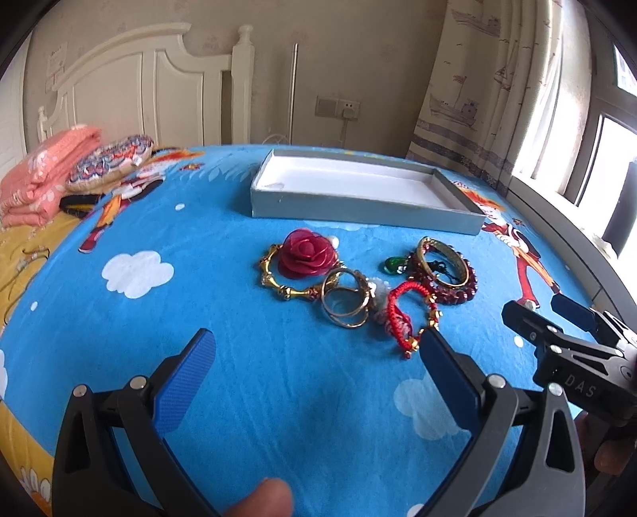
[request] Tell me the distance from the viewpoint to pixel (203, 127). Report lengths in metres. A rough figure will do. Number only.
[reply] 0.84
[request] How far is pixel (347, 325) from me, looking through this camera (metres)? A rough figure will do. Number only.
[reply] 0.17
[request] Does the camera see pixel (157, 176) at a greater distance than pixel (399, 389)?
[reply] Yes.
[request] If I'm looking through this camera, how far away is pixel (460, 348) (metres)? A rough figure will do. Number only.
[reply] 0.16
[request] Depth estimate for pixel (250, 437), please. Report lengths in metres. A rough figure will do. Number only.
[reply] 0.10
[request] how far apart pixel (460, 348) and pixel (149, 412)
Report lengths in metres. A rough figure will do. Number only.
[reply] 0.19
